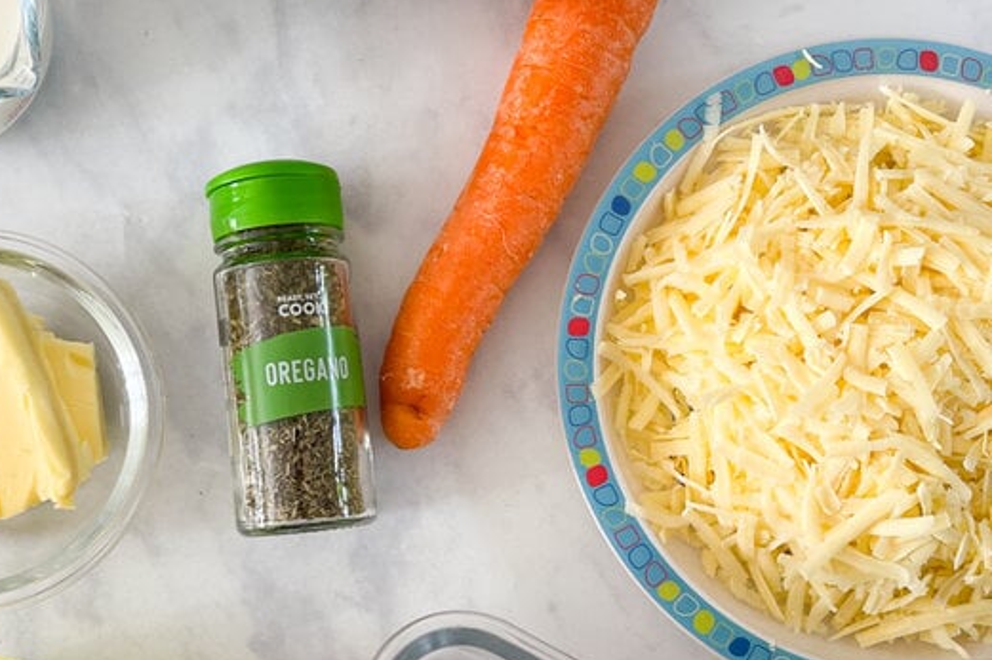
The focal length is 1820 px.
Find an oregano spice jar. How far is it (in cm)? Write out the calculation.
Position in the image: (290, 350)
Opposite edges: (271, 160), (309, 525)
Size in pixels = sqrt((309 - 271)**2 + (525 - 160)**2) = 367 px
Real size ~ 10.5 cm
Depth = focal length * real size / size in pixels = 1820 * 10.5 / 367 = 52.1 cm
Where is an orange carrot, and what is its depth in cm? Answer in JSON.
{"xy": [522, 166], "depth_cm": 54.1}
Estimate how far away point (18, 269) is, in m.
0.540
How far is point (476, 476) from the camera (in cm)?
55.9
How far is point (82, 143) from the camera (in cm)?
56.2
